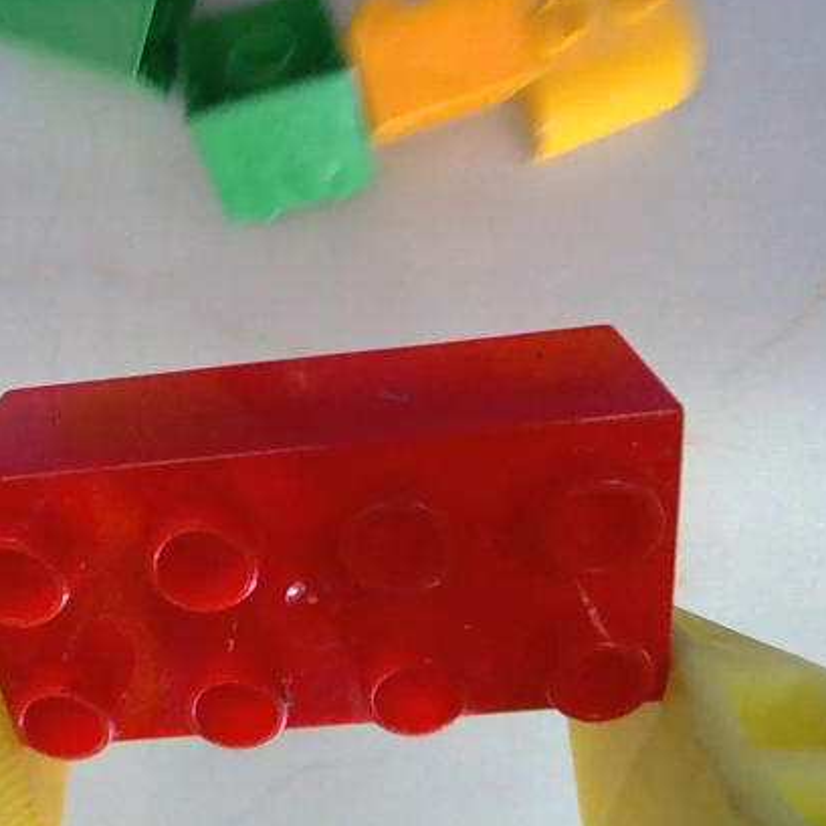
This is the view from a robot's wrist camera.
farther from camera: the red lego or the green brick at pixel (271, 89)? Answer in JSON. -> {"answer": "green brick"}
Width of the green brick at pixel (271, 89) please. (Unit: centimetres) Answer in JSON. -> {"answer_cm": 3.0}
